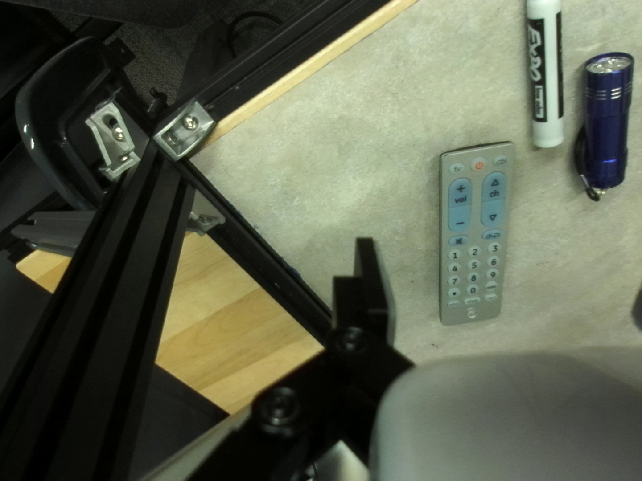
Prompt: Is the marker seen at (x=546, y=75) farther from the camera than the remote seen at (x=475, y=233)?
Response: No.

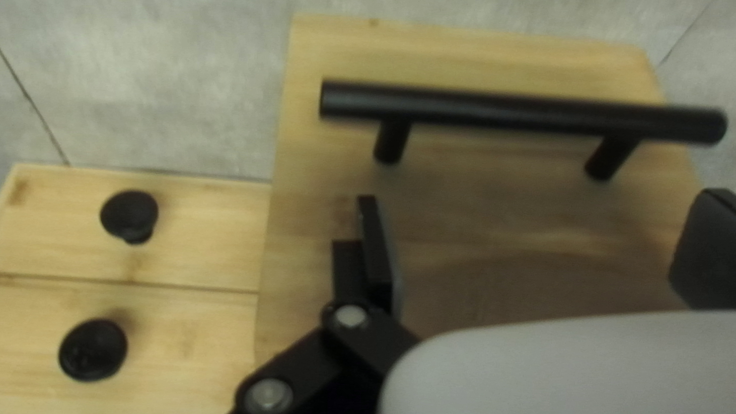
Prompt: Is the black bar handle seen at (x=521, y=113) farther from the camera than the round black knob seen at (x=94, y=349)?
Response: No.

